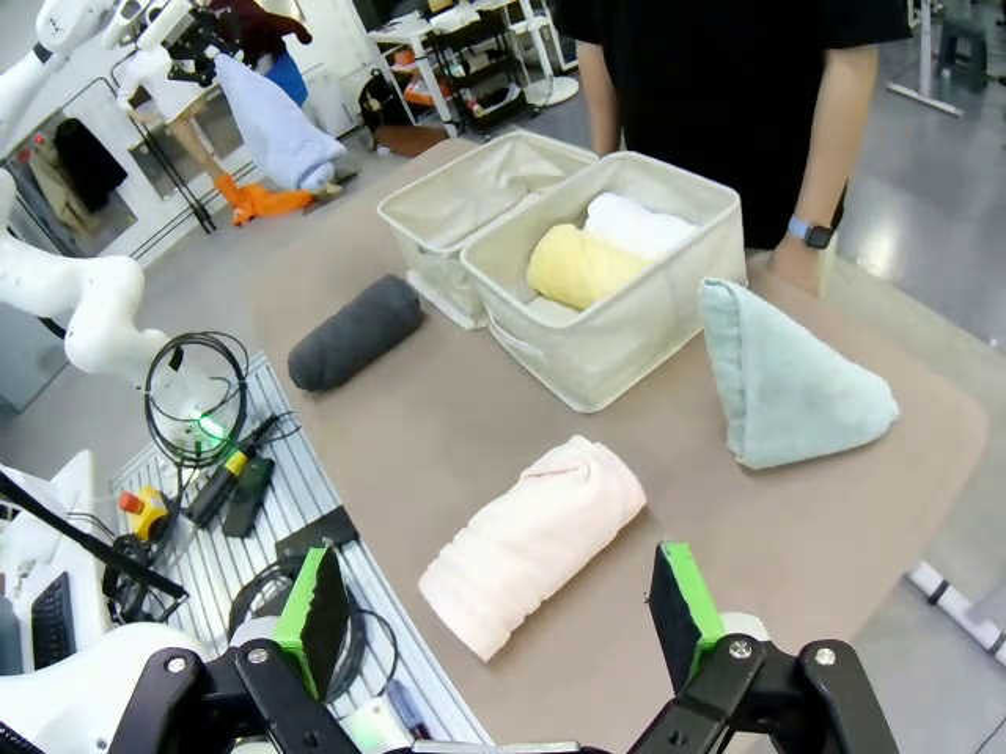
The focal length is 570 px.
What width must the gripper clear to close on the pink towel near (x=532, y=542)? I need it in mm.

99mm

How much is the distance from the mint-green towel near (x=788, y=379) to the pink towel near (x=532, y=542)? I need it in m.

0.260m

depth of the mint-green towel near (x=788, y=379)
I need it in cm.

44.6cm

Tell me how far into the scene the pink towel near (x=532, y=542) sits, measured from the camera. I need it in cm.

47.2cm

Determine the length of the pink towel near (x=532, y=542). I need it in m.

0.213m

